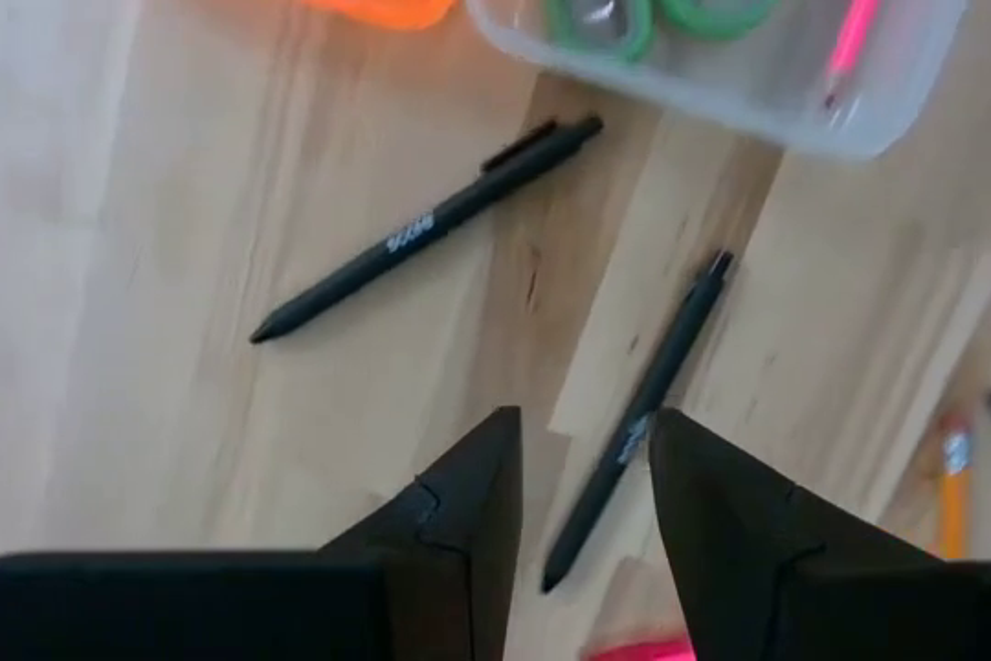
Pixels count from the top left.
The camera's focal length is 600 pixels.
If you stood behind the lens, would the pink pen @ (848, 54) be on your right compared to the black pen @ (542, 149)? yes
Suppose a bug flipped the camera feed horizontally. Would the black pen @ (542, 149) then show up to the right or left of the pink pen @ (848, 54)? right
